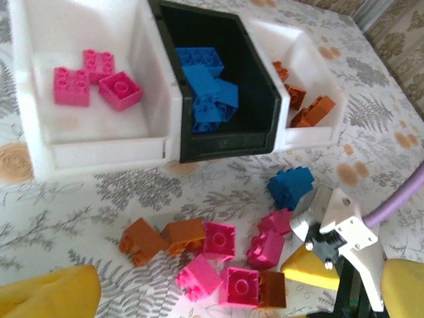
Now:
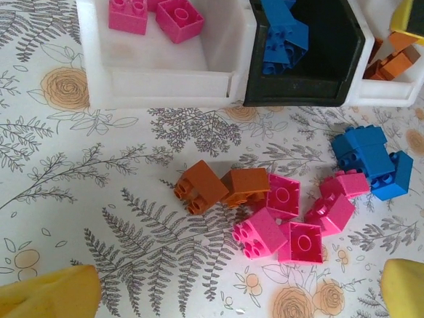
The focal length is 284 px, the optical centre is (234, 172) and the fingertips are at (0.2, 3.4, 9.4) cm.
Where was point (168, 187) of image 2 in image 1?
[114, 243]
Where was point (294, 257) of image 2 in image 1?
[232, 300]
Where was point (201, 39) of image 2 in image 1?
[142, 104]
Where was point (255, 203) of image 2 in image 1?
[195, 249]
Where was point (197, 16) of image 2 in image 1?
[135, 87]
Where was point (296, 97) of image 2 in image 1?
[227, 150]
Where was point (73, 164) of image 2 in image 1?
[20, 233]
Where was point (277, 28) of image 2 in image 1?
[204, 95]
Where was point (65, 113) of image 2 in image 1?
[13, 186]
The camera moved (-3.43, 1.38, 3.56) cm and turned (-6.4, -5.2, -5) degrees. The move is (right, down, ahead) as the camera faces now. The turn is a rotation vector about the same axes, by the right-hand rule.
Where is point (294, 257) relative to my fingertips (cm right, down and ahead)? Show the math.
In image 1: (232, 300)
Lens distortion: small
With the camera's turn undone = (232, 300) rotated by (6.4, 5.2, 5) degrees = (248, 264)
Disparity in x = 248 - 294 = -46 px
Pixels from centre = 248 - 234 = 14 px
Depth = (focal length * move right - pixels from centre * move ahead) / disparity = (284 * (-3.43) - 14 * 3.56) / (-46) = (-974.12 - 49.84) / (-46) = -1023.96 / (-46) = 22.3 cm
Right of the camera = (x - centre x) * depth / focal length = (294 - 234) * 22.3 / 284 = 4.7 cm
Down from the camera = (y - centre y) * depth / focal length = (257 - 172) * 22.3 / 284 = 6.7 cm
Offset = (right, down, depth) - fingertips = (4.7, 6.7, 22.3) - (0.2, 3.4, 9.4) = (4.5, 3.3, 12.9) cm
Between the fingers? no
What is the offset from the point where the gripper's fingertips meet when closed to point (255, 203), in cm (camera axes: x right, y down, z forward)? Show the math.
In image 1: (195, 249)
Lens distortion: small
With the camera's turn undone = (195, 249) rotated by (6.4, 5.2, 5) degrees = (217, 213)
Disparity in x = 217 - 255 = -38 px
Pixels from centre = 217 - 234 = -17 px
Depth = (focal length * move right - pixels from centre * move ahead) / disparity = (284 * (-3.43) - (-17) * 3.56) / (-38) = (-974.12 - (-60.52)) / (-38) = -913.6 / (-38) = 24.0 cm
Right of the camera = (x - centre x) * depth / focal length = (255 - 234) * 24.0 / 284 = 1.8 cm
Down from the camera = (y - centre y) * depth / focal length = (203 - 172) * 24.0 / 284 = 2.6 cm
Offset = (right, down, depth) - fingertips = (1.8, 2.6, 24.0) - (0.2, 3.4, 9.4) = (1.6, -0.8, 14.6) cm
Between the fingers? no
